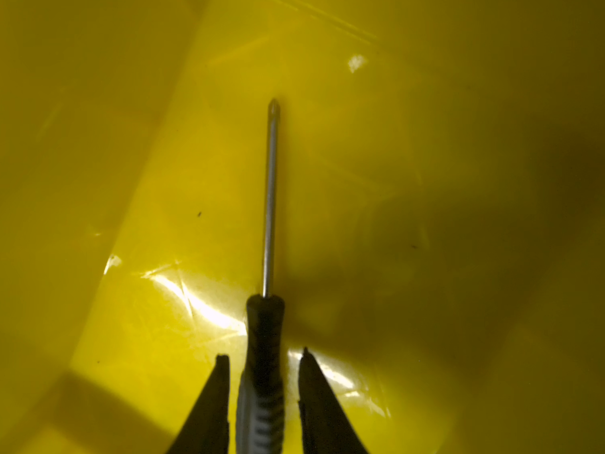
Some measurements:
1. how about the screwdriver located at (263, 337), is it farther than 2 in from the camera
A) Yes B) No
A
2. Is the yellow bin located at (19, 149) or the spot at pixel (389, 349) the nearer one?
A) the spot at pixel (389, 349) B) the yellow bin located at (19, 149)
B
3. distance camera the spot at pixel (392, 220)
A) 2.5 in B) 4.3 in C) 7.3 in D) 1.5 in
B
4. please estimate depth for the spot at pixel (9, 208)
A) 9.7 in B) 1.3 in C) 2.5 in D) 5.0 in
C
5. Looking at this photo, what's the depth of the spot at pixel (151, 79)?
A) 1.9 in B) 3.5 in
B
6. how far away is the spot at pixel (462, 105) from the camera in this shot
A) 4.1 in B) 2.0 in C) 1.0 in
A
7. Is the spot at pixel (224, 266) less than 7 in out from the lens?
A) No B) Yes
B
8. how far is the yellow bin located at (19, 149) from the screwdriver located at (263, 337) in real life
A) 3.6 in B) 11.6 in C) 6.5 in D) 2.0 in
A
